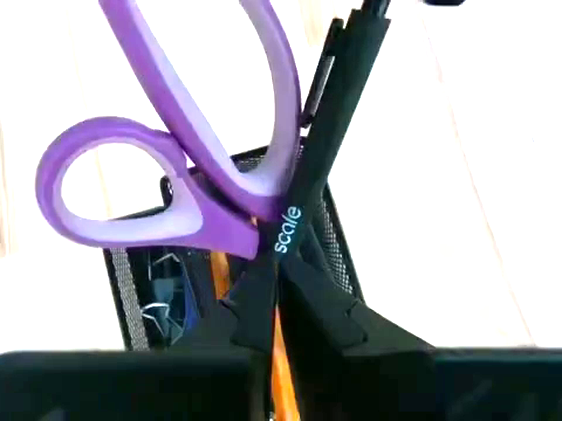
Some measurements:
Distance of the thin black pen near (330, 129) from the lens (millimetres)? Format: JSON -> {"value_mm": 107}
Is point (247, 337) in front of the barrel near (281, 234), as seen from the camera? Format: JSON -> {"value": true}
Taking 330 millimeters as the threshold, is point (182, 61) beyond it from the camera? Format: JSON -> {"value": false}
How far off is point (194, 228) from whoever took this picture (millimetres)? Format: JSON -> {"value_mm": 110}
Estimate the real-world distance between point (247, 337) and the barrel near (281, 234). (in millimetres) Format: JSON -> {"value_mm": 56}
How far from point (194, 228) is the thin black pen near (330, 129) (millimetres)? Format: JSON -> {"value_mm": 48}
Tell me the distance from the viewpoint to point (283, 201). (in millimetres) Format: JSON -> {"value_mm": 116}
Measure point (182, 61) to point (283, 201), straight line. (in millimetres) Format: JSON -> {"value_mm": 158}
